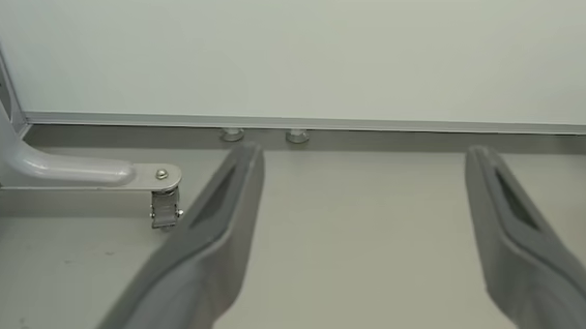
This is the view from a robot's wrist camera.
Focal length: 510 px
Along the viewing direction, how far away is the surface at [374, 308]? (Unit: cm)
64.2

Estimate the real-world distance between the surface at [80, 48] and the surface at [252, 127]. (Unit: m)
0.266

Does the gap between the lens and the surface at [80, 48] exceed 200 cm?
no

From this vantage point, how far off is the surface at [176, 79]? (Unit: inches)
29.9

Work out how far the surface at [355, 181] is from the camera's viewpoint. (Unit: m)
0.829

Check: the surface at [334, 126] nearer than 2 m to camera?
yes

